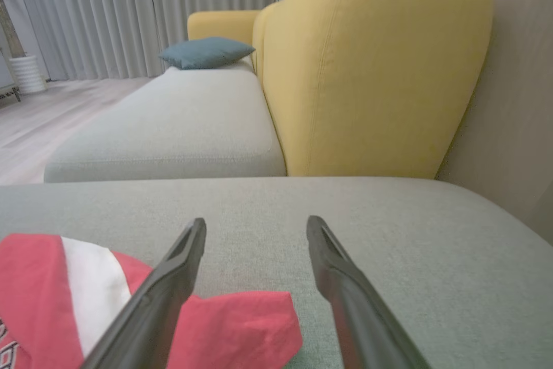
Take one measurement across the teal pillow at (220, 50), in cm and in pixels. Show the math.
True size ≈ 53.7 cm
Edge pixels: (165, 60), (251, 46)
Size in the image = √((251 - 165)² + (60 - 46)²) = 87 px
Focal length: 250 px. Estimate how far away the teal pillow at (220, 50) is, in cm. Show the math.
Depth = focal length · true size / size in the image = 250 · 53.7 / 87 = 154.3 cm
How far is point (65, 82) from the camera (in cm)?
314.6
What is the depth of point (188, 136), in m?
0.588
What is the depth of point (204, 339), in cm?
14.7
